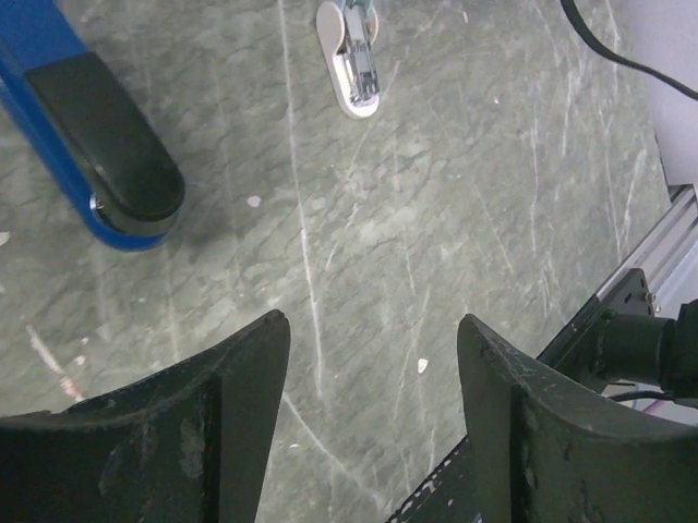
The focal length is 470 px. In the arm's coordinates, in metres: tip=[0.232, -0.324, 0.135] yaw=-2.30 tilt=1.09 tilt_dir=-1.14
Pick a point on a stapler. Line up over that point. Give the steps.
Stapler: pixel (93, 142)
Where the gripper would land: (232, 307)
Error right in the image ≈ -0.072 m
Error up in the image ≈ 0.060 m
Image right, in the arm's axes = (cos(yaw), sin(yaw)) = (cos(-2.30), sin(-2.30)) = (-0.666, -0.746)
Image up, in the arm's axes = (-sin(yaw), cos(yaw)) = (0.746, -0.666)
Move = error right * image right + error up * image up = -0.072 * (-0.666, -0.746) + 0.060 * (0.746, -0.666) = (0.093, 0.014) m
New position = tip + move = (0.232, -0.324) + (0.093, 0.014) = (0.325, -0.310) m
Distance to move = sqrt(0.093^2 + 0.014^2) = 0.094 m
Lined up before the move (within 0.02 m)? 0.094 >= 0.02, so no
